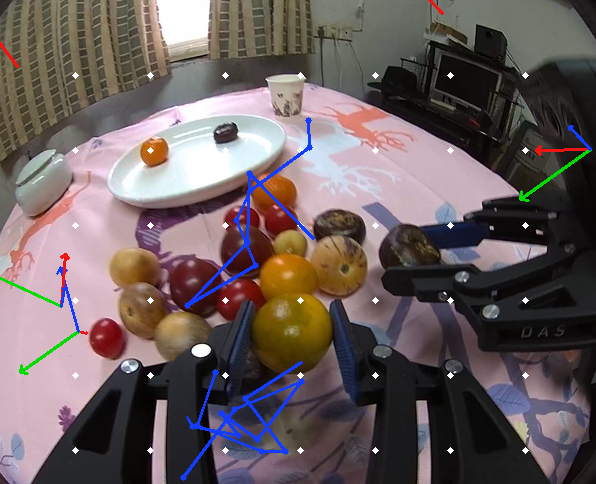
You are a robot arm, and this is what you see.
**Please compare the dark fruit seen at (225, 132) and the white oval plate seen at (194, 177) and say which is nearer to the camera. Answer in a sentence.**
Looking at the dark fruit seen at (225, 132) and the white oval plate seen at (194, 177), what sits nearer the lens is the white oval plate.

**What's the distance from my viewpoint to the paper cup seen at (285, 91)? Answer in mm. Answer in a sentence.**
From the lens, the paper cup seen at (285, 91) is about 373 mm away.

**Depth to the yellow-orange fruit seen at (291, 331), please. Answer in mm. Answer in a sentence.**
The camera is separated from the yellow-orange fruit seen at (291, 331) by 98 mm.

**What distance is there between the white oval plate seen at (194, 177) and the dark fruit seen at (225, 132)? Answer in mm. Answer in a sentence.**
Going straight from the white oval plate seen at (194, 177) to the dark fruit seen at (225, 132) covers 108 mm.

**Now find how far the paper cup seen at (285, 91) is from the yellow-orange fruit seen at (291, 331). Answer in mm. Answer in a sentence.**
As the crow flies, the yellow-orange fruit seen at (291, 331) to the paper cup seen at (285, 91) is 409 mm.

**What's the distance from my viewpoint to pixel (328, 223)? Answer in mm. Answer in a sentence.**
The range from the camera to pixel (328, 223) is 199 mm.

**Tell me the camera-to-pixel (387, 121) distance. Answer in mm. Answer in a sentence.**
The distance between the lens and pixel (387, 121) is 400 mm.

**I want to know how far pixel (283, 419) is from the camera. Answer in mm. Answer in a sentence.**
The camera is separated from pixel (283, 419) by 117 mm.

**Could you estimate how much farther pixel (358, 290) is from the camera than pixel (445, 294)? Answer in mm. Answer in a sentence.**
The range offset of pixel (358, 290) beyond pixel (445, 294) is 84 mm.

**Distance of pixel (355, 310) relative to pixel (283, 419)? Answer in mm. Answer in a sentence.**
Going straight from pixel (283, 419) to pixel (355, 310) covers 92 mm.

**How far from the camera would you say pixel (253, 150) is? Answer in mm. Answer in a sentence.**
Pixel (253, 150) has a depth from the camera of 326 mm.

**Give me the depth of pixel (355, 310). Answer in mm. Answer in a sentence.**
The camera is separated from pixel (355, 310) by 171 mm.

